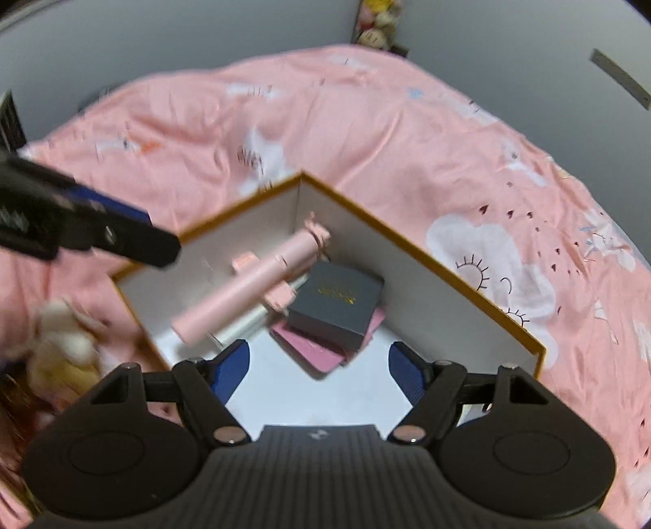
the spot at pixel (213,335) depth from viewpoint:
26.6 cm.
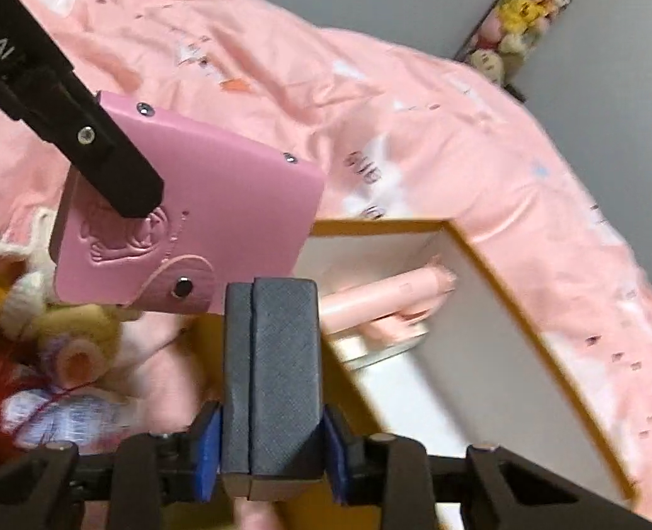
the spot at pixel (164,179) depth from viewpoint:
15.8 cm.
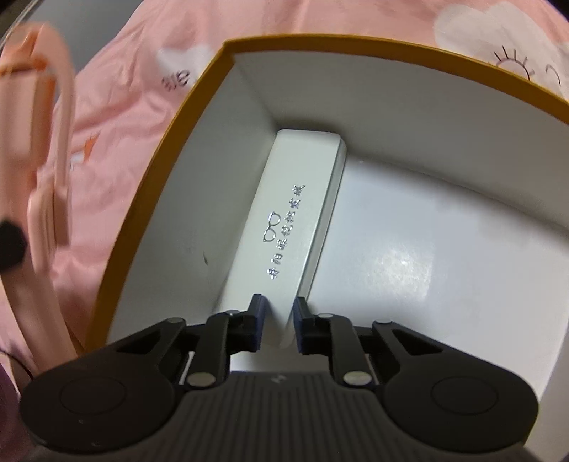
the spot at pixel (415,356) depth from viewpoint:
6.2 cm.
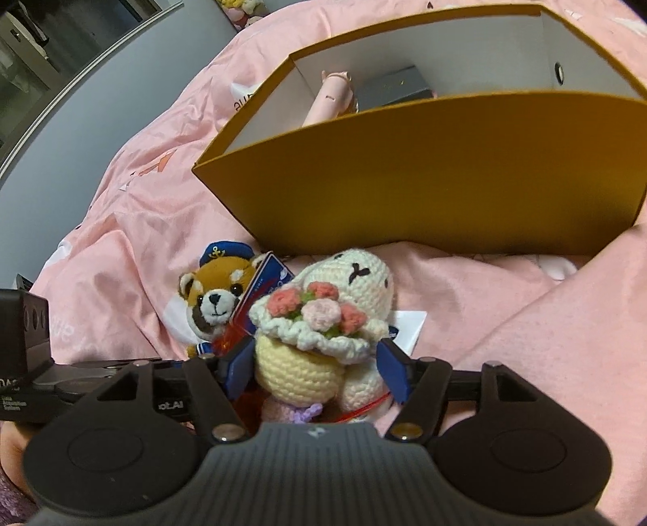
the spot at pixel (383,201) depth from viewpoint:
17.3 cm.
